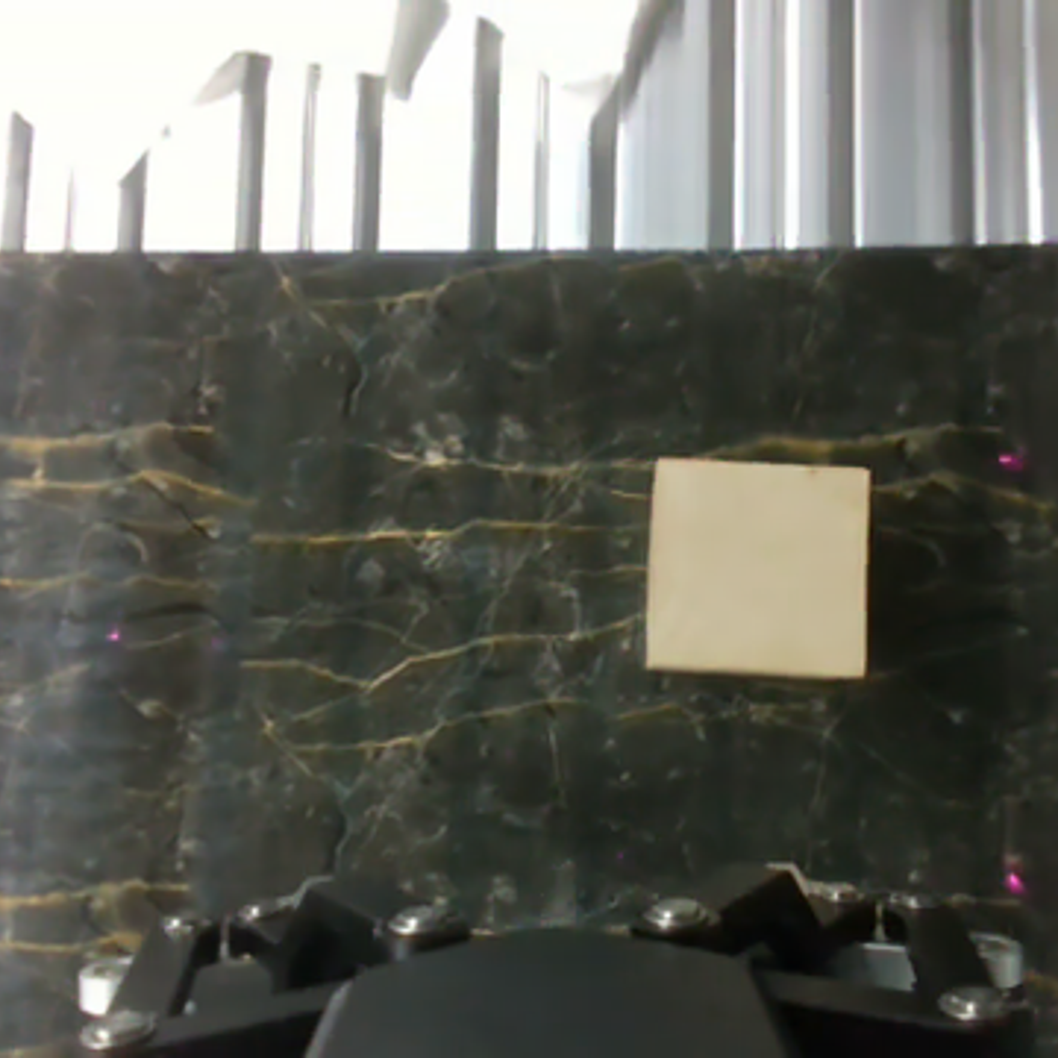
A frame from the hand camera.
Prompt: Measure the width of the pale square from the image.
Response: 2.4 inches

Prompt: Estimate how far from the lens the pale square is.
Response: 14.5 inches

